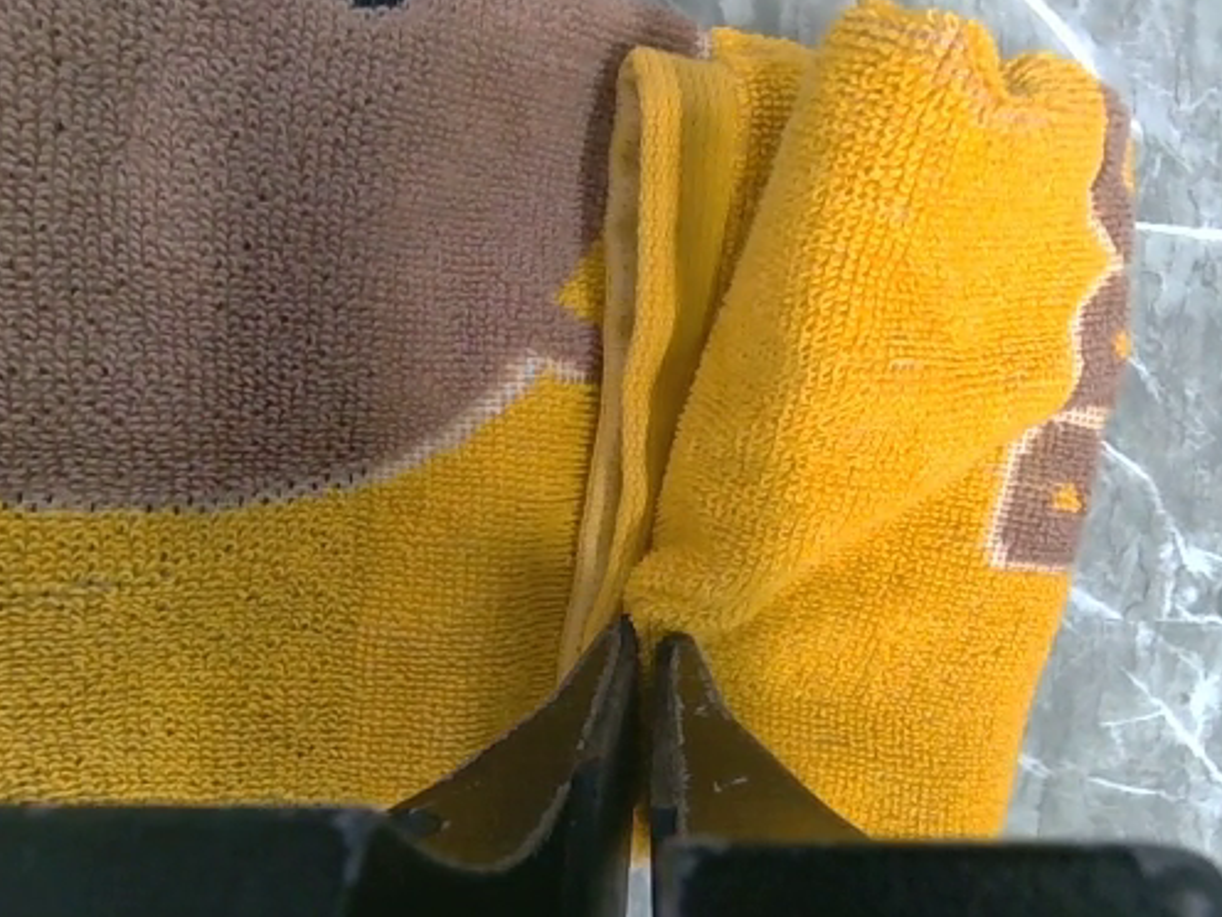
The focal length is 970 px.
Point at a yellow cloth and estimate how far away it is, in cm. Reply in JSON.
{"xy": [870, 235], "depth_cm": 11.3}
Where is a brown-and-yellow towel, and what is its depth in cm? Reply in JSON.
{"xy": [356, 353], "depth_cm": 12.9}
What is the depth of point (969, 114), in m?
0.112
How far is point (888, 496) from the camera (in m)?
0.128
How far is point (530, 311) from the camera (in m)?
0.137
